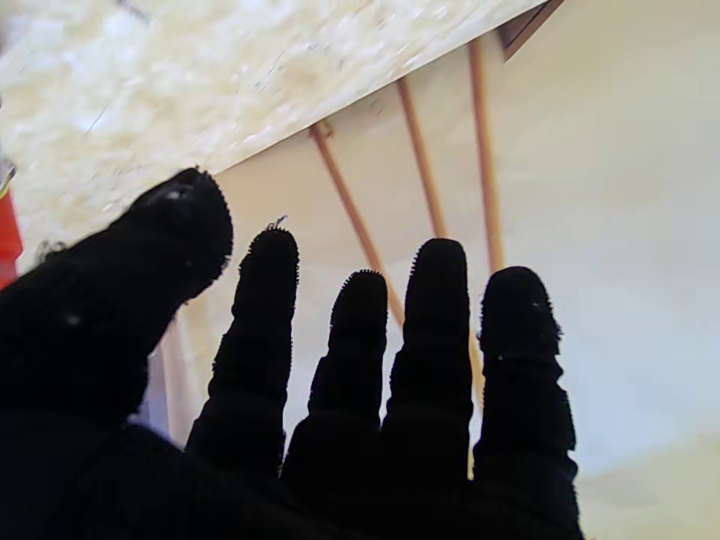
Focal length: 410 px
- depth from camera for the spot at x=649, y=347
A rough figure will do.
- 32cm
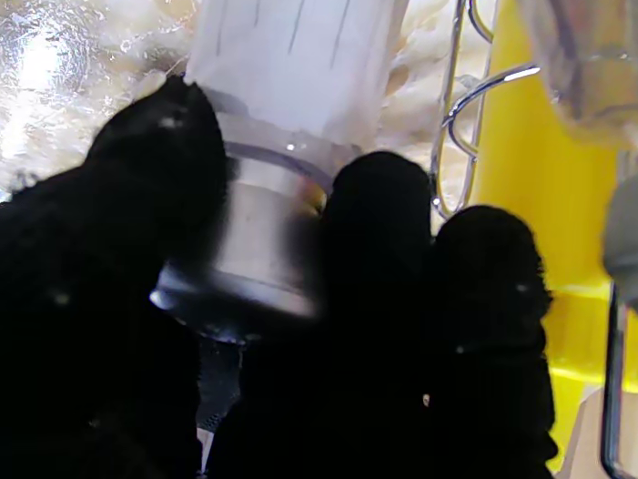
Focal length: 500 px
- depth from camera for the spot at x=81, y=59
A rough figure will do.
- 29cm
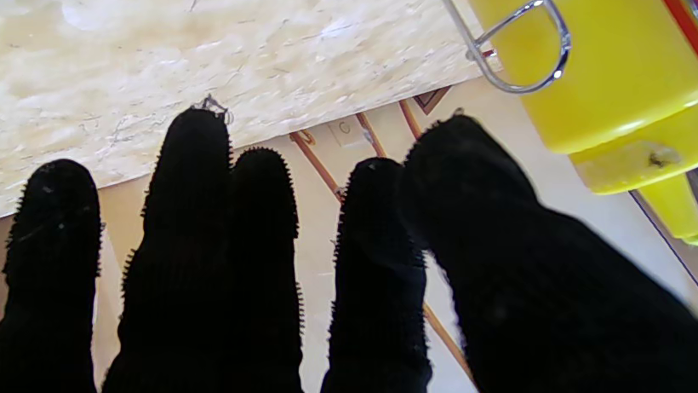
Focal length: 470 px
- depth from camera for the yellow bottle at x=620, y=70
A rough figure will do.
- 15cm
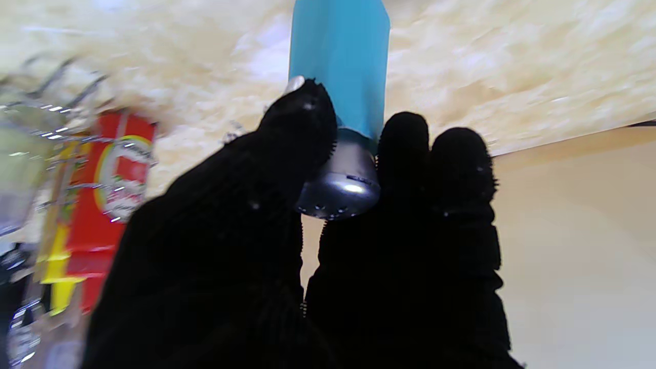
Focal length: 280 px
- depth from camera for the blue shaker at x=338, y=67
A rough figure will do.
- 12cm
